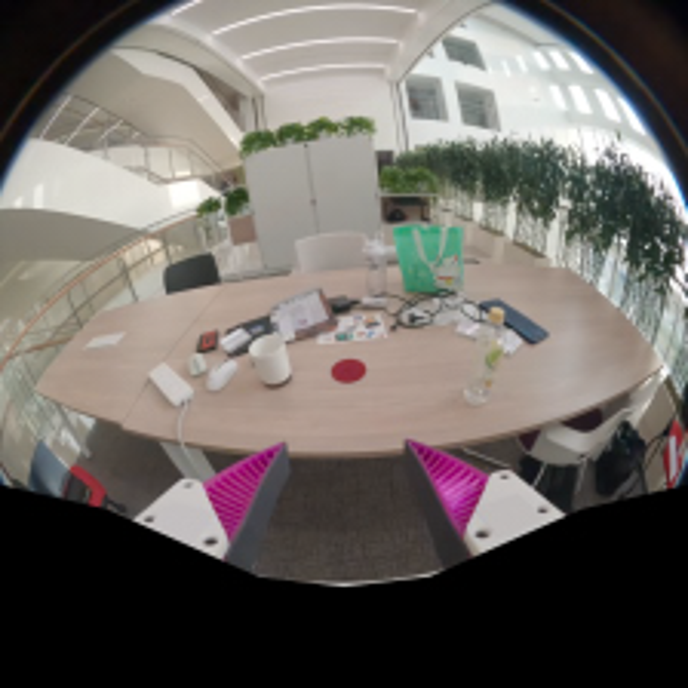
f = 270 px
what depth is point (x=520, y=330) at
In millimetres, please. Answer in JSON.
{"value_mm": 725}
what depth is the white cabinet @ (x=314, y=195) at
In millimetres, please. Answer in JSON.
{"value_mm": 2861}
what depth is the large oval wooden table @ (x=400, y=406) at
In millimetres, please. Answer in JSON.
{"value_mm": 568}
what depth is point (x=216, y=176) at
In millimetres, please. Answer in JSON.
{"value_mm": 5074}
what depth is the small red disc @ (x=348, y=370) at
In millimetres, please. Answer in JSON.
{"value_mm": 688}
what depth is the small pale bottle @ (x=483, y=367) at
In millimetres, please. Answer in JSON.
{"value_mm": 485}
